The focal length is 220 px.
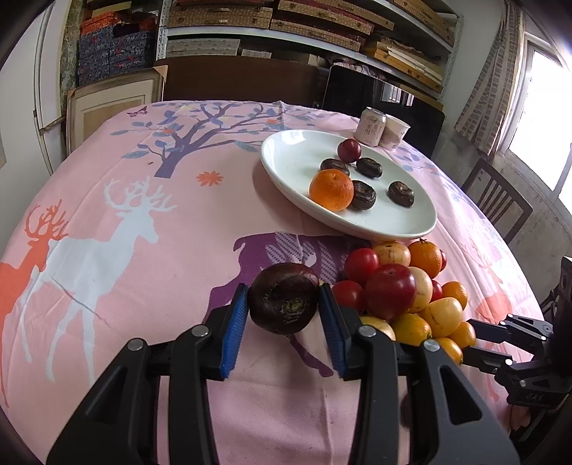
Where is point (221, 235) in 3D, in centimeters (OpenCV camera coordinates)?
(-5.6, 0.0, 19.6)

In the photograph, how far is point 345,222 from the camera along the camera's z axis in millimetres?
185

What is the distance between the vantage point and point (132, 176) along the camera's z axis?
8.86 inches

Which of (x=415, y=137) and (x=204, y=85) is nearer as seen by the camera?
(x=204, y=85)

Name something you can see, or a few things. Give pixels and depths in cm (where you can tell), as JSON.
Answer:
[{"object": "white plate", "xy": [286, 161], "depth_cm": 29.5}, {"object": "wooden chair", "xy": [497, 200]}, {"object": "pink deer-print cloth", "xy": [143, 233], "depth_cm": 17.5}, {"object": "dark water chestnut", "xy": [283, 299]}]

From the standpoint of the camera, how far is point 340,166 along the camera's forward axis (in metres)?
0.282

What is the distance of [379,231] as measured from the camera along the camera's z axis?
0.184m

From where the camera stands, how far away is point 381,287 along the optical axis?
0.132 m

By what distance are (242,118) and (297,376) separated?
486 millimetres

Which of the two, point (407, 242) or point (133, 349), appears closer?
point (133, 349)

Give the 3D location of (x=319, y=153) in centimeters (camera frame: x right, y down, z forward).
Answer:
(6.1, -13.7, 34.4)

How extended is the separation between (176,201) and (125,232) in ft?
0.214

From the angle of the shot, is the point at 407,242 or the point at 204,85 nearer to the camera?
the point at 407,242

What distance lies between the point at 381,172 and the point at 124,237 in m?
0.361

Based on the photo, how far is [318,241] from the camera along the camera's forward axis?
0.702 feet

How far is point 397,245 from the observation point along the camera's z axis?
0.184 metres

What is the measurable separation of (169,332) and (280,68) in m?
1.245

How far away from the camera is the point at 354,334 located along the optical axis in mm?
77
